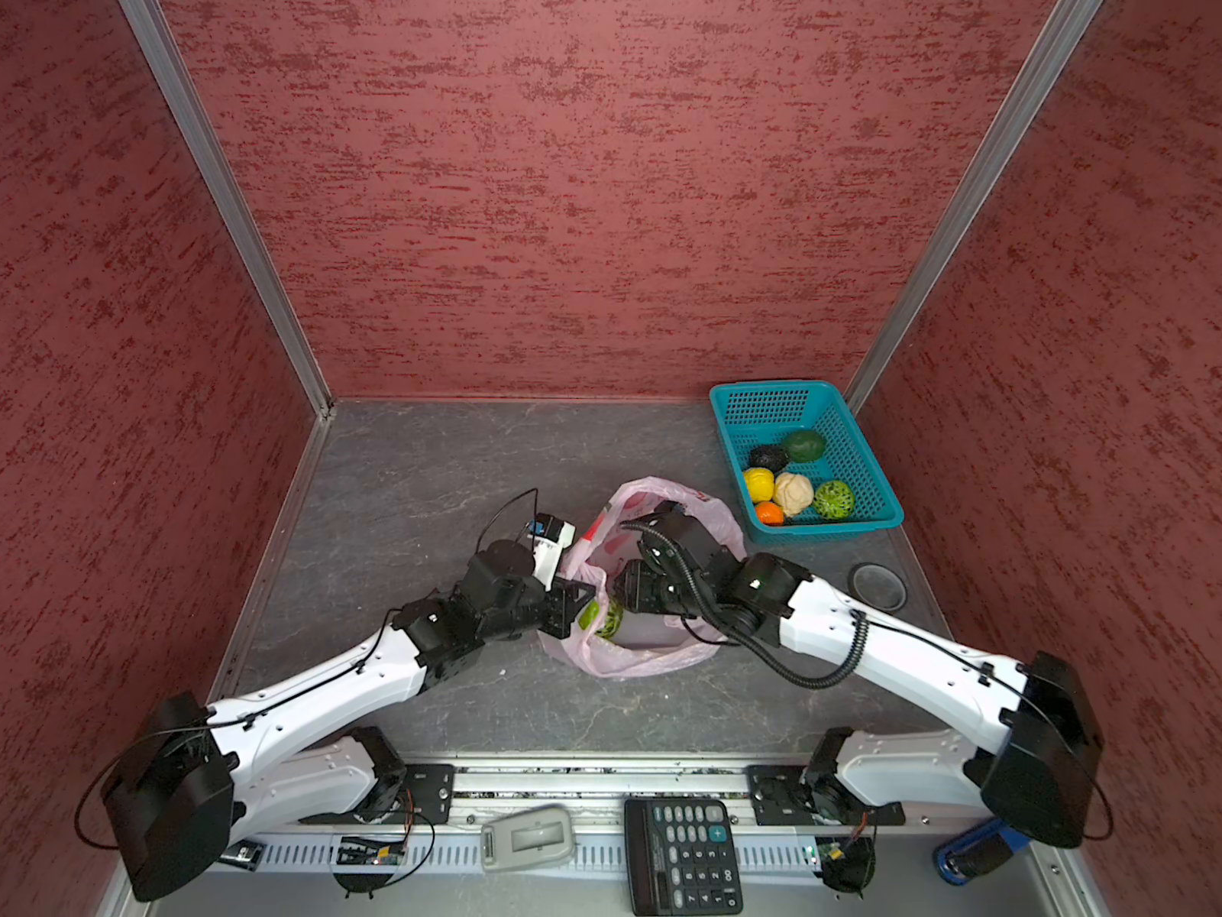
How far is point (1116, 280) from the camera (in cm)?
68.0
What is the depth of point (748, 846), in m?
0.72
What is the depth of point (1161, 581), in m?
0.63
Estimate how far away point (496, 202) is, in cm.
91.5
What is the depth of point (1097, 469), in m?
0.70
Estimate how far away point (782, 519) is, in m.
1.01
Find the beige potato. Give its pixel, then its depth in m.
(794, 492), 1.017 m
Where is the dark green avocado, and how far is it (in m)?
(804, 445), 1.095 m
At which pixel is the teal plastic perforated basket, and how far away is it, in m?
(801, 460), 1.114 m
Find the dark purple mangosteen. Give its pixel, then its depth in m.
(766, 456), 1.083 m
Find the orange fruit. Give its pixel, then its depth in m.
(767, 511), 0.992 m
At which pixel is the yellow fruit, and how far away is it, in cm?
(761, 483), 102.8 cm
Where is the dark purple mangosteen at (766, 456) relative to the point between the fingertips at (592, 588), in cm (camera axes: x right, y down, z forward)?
35.7, -18.3, 31.1
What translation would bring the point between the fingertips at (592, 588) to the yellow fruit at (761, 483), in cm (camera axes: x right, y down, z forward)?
32.9, -13.4, 25.6
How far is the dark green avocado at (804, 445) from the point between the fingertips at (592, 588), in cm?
58.1
